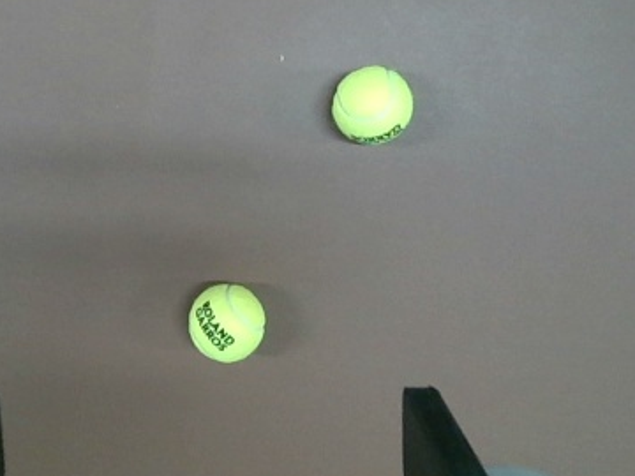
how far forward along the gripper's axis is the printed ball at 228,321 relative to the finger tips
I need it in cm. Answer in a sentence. The gripper's remaining advance to be level with the printed ball at 228,321 is 41.3 cm.
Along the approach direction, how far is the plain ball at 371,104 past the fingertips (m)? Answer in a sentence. Measured along the approach axis, the fingertips are short of the plain ball at 371,104 by 0.409 m.
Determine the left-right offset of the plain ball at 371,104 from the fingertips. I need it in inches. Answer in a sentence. To line the gripper up with the plain ball at 371,104, it needs to move 4.6 in to the right.
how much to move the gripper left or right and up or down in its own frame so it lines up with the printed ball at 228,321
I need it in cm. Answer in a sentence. In the gripper's own frame, pointing the fingers straight at the printed ball at 228,321 calls for a shift of 0.2 cm to the left and 13.5 cm down.
